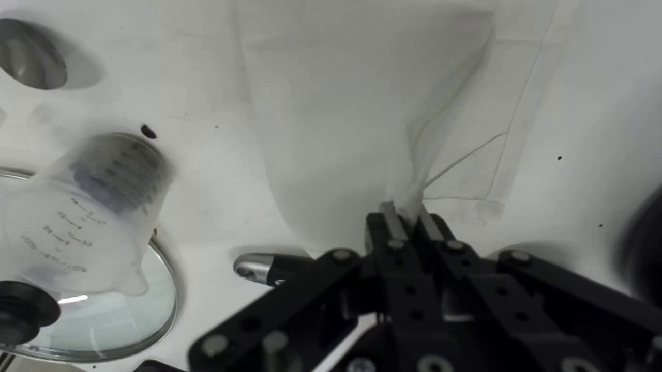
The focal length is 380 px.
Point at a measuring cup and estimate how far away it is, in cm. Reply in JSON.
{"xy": [81, 212], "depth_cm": 21.6}
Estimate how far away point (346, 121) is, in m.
0.271
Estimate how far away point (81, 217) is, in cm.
21.7
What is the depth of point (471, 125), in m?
0.277
